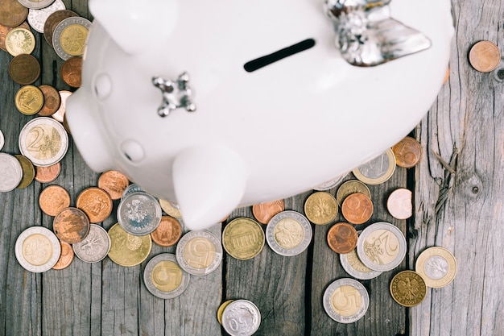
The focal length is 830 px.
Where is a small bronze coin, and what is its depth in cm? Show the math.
Pixel: (71, 225)
Edge pixels: (52, 221), (89, 228)
Apparent size = √((89 - 52)² + (228 - 221)²) = 38 px
Physical size ≈ 2.0 cm
Depth = focal length · physical size / apparent size = 830 · 2.0 / 38 = 43.7 cm
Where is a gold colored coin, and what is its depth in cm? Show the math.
Pixel: (128, 246)
Edge pixels: (109, 236), (148, 255)
Apparent size = √((148 - 109)² + (255 - 236)²) = 43 px
Physical size ≈ 2.3 cm
Depth = focal length · physical size / apparent size = 830 · 2.3 / 43 = 44.4 cm
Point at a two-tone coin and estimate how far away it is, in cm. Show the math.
Pixel: (165, 276)
Edge pixels: (150, 260), (181, 293)
Apparent size = √((181 - 150)² + (293 - 260)²) = 45 px
Physical size ≈ 2.4 cm
Depth = focal length · physical size / apparent size = 830 · 2.4 / 45 = 44.3 cm
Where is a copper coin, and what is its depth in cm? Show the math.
Pixel: (95, 204)
Edge pixels: (82, 190), (107, 217)
Apparent size = √((107 - 82)² + (217 - 190)²) = 37 px
Physical size ≈ 1.9 cm
Depth = focal length · physical size / apparent size = 830 · 1.9 / 37 = 42.6 cm
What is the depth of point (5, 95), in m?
0.438
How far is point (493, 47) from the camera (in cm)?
44.9
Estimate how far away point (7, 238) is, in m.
0.439
